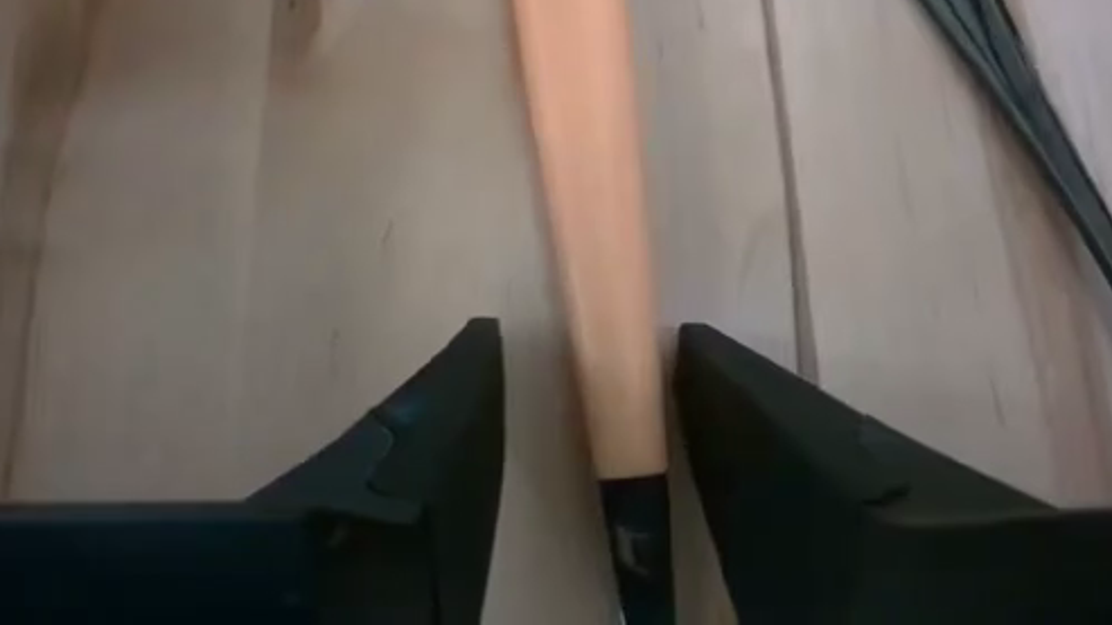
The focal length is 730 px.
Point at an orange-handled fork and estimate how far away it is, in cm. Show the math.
Position in the image: (576, 152)
Edges: (549, 222), (646, 213)
Size in pixels = √((646 − 549)² + (222 − 213)²) = 97 px
Actual size ≈ 1.4 cm
Distance from the camera = focal length × actual size ÷ size in pixels = 730 × 1.4 ÷ 97 = 10.5 cm
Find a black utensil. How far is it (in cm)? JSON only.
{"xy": [1020, 82], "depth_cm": 11.9}
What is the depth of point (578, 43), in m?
0.105
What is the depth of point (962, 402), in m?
0.107
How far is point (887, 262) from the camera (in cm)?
11.3
